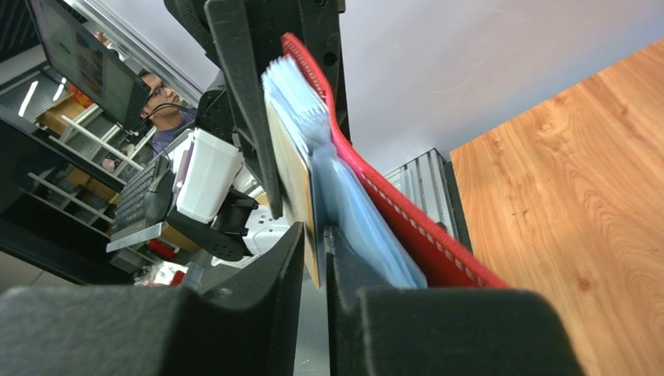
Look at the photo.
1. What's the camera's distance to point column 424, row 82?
About 63.4 cm.
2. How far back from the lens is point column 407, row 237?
Roughly 11.2 cm from the viewpoint.
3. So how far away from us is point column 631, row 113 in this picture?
Looks like 46.6 cm.
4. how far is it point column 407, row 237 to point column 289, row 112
Estimated: 6.7 cm.
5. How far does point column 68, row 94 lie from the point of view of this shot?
Looks like 388.3 cm.
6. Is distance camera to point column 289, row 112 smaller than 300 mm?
Yes
